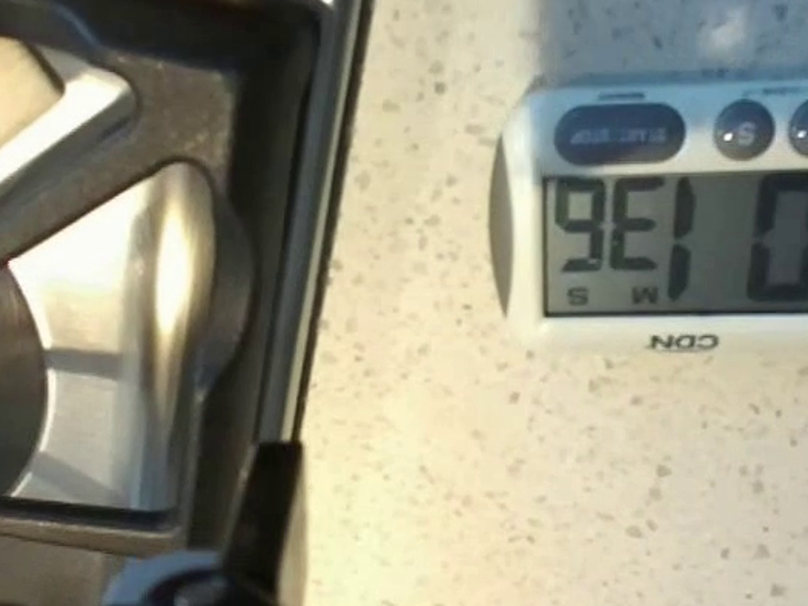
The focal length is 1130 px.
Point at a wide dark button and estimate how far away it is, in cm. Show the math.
Location: (621, 134)
Endpoints: (553, 136), (685, 131)
Apparent span = √((685 - 553)² + (136 - 131)²) = 132 px
Real span ≈ 2.7 cm
Distance from the camera = focal length · real span / apparent span = 1130 · 2.7 / 132 = 23.1 cm
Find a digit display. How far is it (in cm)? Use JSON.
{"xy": [690, 244], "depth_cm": 23.9}
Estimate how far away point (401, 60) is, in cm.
24.5
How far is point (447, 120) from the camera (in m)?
0.250
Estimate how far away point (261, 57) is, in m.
0.214
